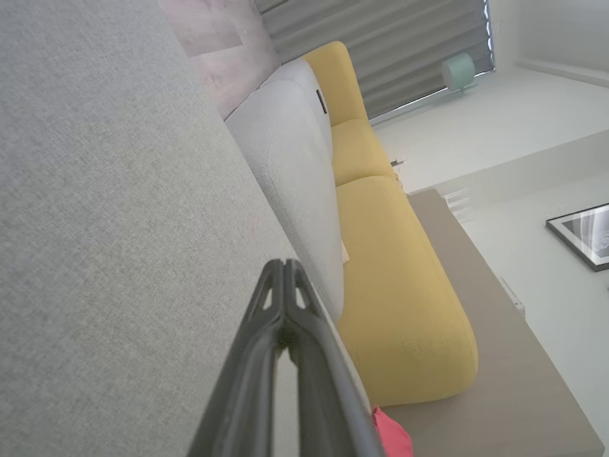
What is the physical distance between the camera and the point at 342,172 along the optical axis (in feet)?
6.239

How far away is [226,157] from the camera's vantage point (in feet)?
1.150

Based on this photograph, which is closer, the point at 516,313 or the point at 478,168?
the point at 516,313

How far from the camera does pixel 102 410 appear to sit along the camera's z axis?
0.134 meters

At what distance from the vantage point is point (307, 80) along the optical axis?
6.328 ft

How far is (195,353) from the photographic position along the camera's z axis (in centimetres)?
19.9

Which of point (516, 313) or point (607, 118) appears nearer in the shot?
point (516, 313)

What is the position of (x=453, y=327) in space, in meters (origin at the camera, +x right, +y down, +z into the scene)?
(0.408, 0.272, 0.859)

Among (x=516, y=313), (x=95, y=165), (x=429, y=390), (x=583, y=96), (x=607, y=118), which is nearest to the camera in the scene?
(x=95, y=165)

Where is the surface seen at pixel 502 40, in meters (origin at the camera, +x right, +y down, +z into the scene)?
(2.039, -1.941, 3.312)

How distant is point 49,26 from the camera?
0.169m

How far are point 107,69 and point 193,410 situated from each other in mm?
236

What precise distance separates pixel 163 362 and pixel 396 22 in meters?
3.915

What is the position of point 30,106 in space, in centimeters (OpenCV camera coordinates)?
(-13.7, -6.1, 14.2)

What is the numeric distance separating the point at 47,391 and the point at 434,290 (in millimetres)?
1000

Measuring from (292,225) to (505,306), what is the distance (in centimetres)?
95.8

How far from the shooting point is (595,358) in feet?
3.736

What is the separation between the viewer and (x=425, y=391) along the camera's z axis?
93.2 centimetres

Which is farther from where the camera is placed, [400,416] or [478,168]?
[478,168]

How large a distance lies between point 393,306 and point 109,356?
0.903 metres

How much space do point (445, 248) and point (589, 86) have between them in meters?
2.013

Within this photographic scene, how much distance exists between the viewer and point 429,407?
973mm

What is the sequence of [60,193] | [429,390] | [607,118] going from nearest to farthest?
[60,193], [429,390], [607,118]
